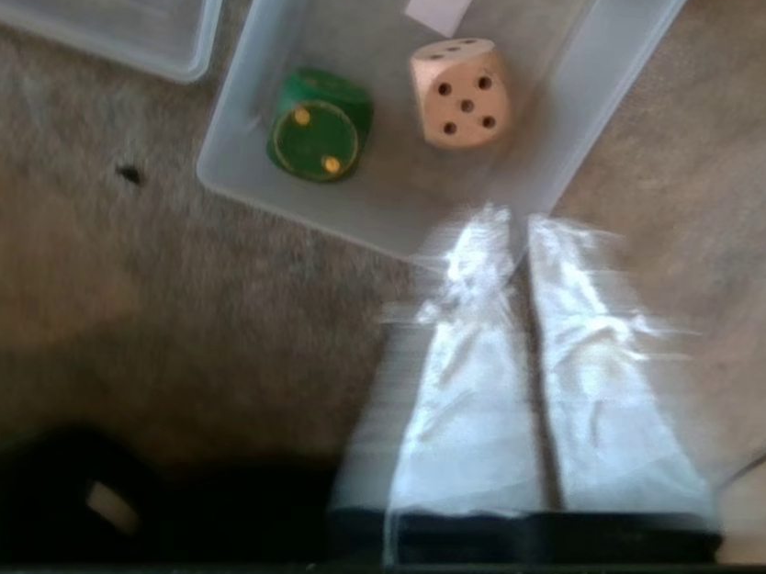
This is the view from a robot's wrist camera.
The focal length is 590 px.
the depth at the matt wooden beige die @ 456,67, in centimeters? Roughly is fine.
32 centimeters or so.
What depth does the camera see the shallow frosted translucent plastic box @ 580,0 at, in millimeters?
The camera is 358 millimeters from the shallow frosted translucent plastic box @ 580,0.
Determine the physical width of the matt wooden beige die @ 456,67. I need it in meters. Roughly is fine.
Around 0.05 meters, I'd say.
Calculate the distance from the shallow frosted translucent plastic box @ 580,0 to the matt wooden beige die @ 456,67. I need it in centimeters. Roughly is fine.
10 centimeters
